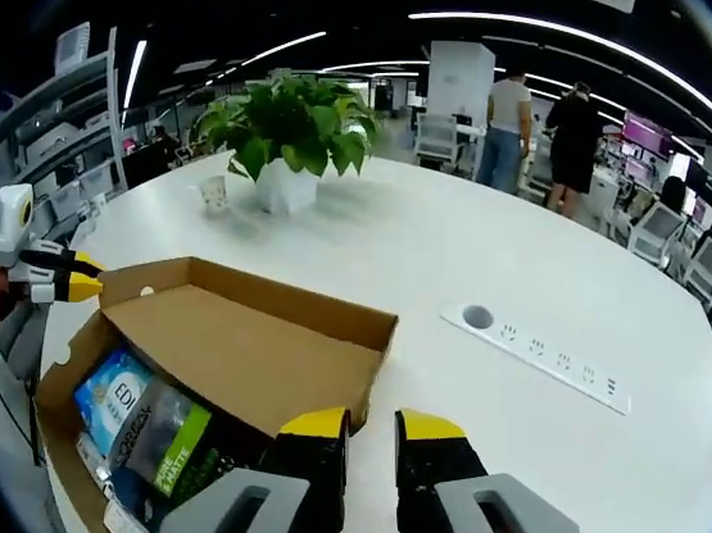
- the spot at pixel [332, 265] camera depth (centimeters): 41.1
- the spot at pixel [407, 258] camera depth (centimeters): 42.6
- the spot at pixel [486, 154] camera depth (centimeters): 213.8
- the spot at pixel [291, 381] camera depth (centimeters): 18.8
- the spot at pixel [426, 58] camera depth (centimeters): 427.5
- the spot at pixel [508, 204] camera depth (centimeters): 66.0
